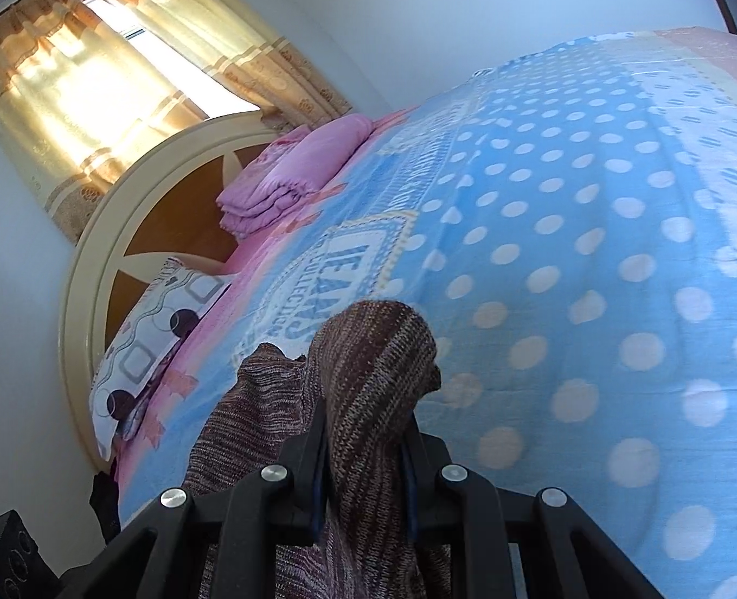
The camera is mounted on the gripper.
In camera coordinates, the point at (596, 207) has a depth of 25.2 centimeters.
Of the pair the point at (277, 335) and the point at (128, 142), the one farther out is the point at (128, 142).
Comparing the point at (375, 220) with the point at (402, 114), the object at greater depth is the point at (402, 114).
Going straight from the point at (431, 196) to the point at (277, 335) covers 30.8 centimeters.
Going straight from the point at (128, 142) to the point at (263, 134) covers 60.2 centimeters.
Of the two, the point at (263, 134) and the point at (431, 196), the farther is the point at (263, 134).
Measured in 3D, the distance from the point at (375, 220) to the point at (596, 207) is 34.0 centimeters.
